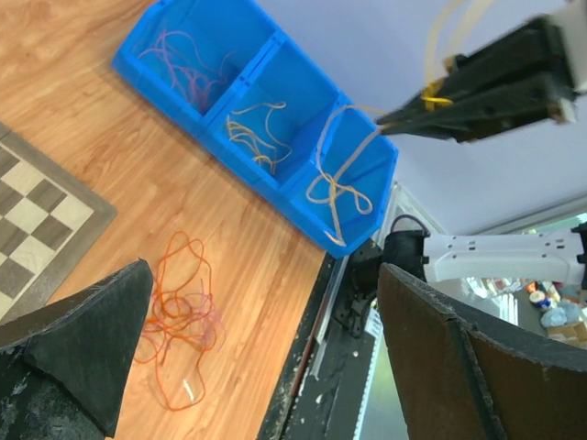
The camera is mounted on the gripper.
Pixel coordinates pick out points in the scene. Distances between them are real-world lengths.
**Question:** Report the point-to-point distance between the spot at (415,42) and the spot at (23,52). Answer in a sentence.
**Answer:** In the real scene, the spot at (415,42) and the spot at (23,52) are separated by 0.616 meters, point to point.

**Question:** Give me the depth of the spot at (23,52). Tell me briefly.
**Answer:** The depth of the spot at (23,52) is 0.479 meters.

**Question:** Depth of the spot at (187,86) from the viewer? Answer in a sentence.
**Answer:** From the lens, the spot at (187,86) is about 0.632 meters away.

**Question:** How far apart, point to point, are the spot at (177,327) and the spot at (187,86)? Answer in a sentence.
**Answer:** The direct distance between the spot at (177,327) and the spot at (187,86) works out to 0.381 meters.

**Question:** At what distance from the camera does the spot at (415,42) appear? Answer in a sentence.
**Answer:** Measured from the camera, the spot at (415,42) is 0.719 meters away.

**Question:** what depth is the spot at (436,134) at
Tell me briefly.
**Answer:** The spot at (436,134) is at a depth of 0.365 meters.

**Question:** What's the camera depth reading for the spot at (157,60)? Answer in a sentence.
**Answer:** Relative to the camera, the spot at (157,60) sits at a depth of 0.608 meters.

